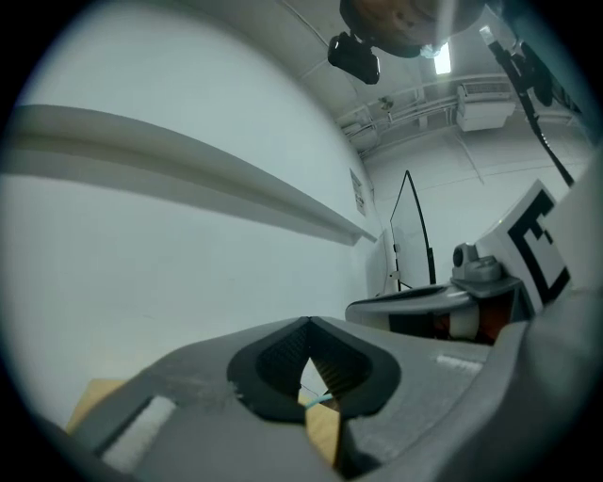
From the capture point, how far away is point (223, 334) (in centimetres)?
43.4

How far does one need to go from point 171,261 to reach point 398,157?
9.957 ft

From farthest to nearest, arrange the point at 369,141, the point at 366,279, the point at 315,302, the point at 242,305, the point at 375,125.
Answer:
the point at 369,141 > the point at 375,125 > the point at 366,279 > the point at 315,302 > the point at 242,305

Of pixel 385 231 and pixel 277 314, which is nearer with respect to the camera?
pixel 277 314

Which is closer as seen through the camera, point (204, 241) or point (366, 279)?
point (204, 241)

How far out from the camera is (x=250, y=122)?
49.8 centimetres

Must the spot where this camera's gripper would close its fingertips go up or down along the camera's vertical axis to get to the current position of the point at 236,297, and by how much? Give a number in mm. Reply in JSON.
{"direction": "down", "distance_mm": 161}

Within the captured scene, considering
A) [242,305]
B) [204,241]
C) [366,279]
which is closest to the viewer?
[204,241]

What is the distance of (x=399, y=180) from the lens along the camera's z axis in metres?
1.960

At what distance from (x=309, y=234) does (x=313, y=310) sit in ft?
1.615

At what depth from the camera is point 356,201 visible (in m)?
1.567

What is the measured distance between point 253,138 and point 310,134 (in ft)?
2.109

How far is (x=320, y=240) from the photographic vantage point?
105.4 cm

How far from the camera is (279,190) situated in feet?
2.213

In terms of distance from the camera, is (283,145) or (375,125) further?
(375,125)

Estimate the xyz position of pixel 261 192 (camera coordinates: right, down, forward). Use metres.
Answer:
(-0.215, -0.256, 0.683)

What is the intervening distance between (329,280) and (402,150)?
8.526 ft

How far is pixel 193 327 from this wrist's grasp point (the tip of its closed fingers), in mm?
511

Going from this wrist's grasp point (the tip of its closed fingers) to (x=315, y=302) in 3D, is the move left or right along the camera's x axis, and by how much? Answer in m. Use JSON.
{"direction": "right", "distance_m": 0.065}

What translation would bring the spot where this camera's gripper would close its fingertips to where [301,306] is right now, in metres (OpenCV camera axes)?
(-0.019, 0.313, 0.665)

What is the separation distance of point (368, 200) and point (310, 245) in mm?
1540

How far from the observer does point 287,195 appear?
0.725m

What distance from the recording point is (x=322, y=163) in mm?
976

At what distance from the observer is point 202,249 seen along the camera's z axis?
1.467ft

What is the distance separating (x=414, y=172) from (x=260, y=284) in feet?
8.624

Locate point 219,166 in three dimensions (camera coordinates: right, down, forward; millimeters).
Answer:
(-324, -294, 458)

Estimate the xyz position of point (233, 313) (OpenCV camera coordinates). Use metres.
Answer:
(-0.273, 0.276, 0.484)
